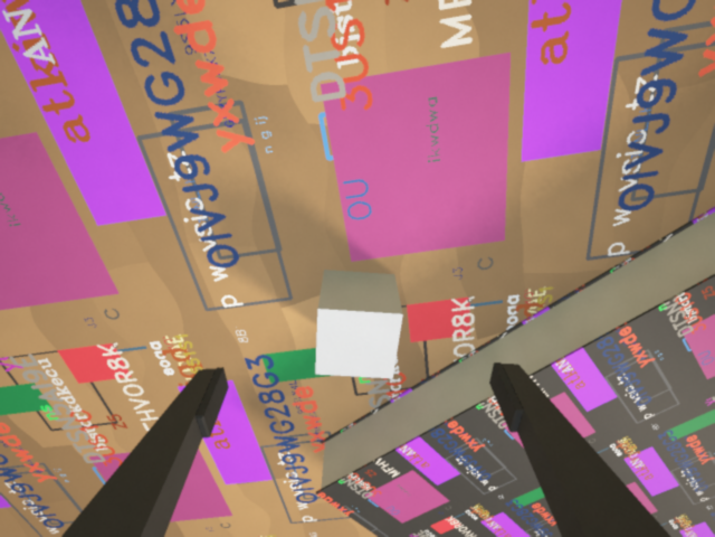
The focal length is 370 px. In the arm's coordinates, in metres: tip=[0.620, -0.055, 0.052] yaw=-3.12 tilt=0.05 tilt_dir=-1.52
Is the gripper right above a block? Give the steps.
Block: at (358, 324)
Spot straight below the gripper: (358, 329)
Gap right in the image: about 0.000 m
Gap up in the image: about 0.002 m
Image right, in the arm's axes = (cos(yaw), sin(yaw)) = (cos(-3.12), sin(-3.12)) = (-1.000, -0.022)
Image up, in the arm's axes = (-sin(yaw), cos(yaw)) = (0.022, -1.000)
Move = gap right * image right + gap up * image up = 0.000 * (-1.000, -0.022) + 0.002 * (0.022, -1.000) = (0.000, -0.002) m
New position = tip + move = (0.620, -0.055) + (0.000, -0.002) = (0.620, -0.057) m
Length of the move = sqrt(0.000^2 + (-0.002)^2) = 0.002 m
Lined up (within 0.02 m)? 0.002 < 0.02, so yes
